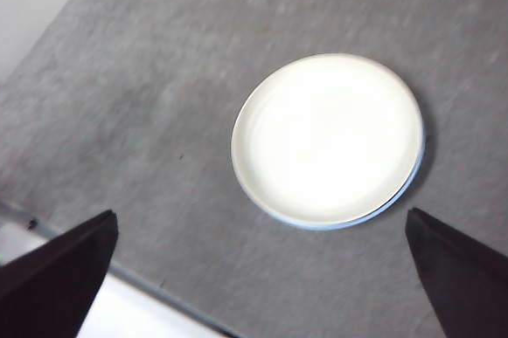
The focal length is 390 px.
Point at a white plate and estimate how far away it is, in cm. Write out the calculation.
Pixel: (327, 139)
Edges: (232, 141), (423, 141)
Size in pixels = 423 − 232 = 191 px
Real size ≈ 21.0 cm
Depth = focal length × real size / size in pixels = 390 × 21.0 / 191 = 42.9 cm
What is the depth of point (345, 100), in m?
0.461
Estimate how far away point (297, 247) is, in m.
0.405
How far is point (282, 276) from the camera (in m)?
0.396
